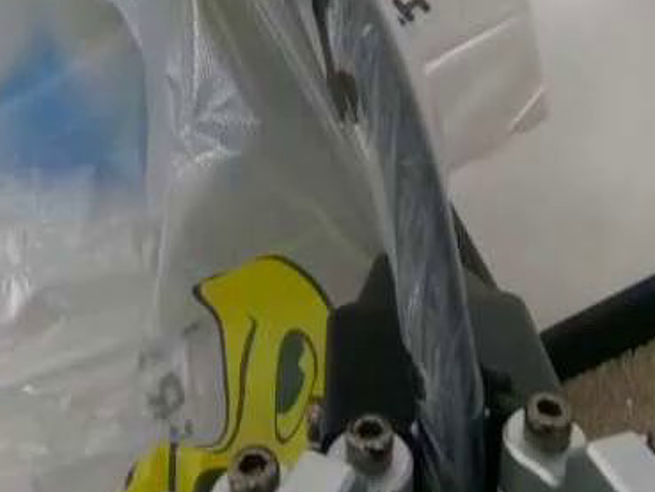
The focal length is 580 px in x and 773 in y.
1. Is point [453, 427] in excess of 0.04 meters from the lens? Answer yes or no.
Yes.
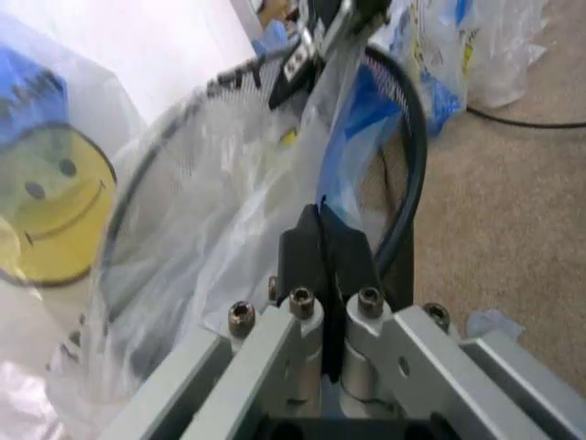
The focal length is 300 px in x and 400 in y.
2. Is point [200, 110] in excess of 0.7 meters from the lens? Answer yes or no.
No.
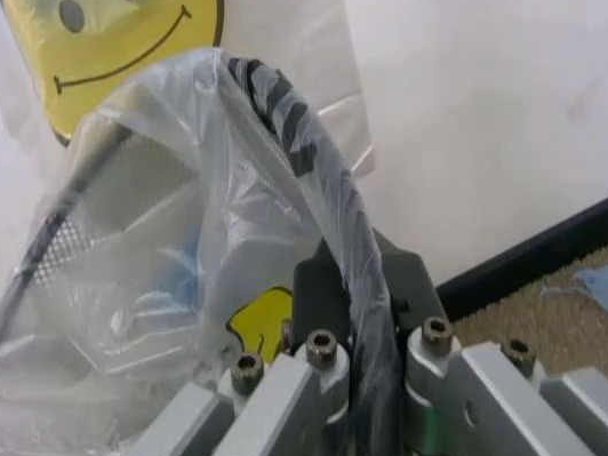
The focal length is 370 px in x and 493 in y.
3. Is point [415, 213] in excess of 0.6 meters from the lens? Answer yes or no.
No.
